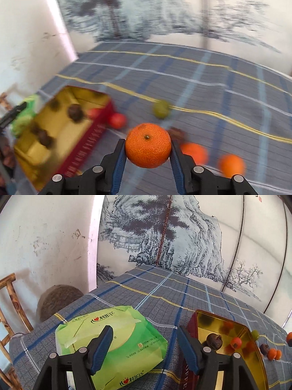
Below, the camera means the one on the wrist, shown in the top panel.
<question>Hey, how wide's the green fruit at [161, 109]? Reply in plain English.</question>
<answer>3.7 cm wide.</answer>
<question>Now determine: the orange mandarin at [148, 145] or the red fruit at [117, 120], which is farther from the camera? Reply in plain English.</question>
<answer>The more distant is the red fruit.</answer>
